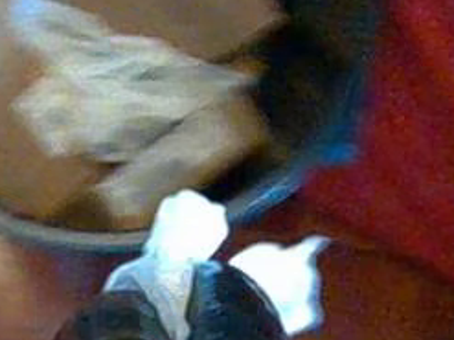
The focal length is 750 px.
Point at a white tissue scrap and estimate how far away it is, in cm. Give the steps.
Pixel: (113, 89)
Edges: (85, 153), (133, 37)
Span in the image = √((133 - 85)² + (153 - 37)²) = 126 px
Physical span ≈ 8.7 cm
Depth = focal length · physical span / span in the image = 750 · 8.7 / 126 = 51.8 cm
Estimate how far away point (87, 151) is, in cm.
49.8
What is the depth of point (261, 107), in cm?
48.1
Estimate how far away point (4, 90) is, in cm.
50.0
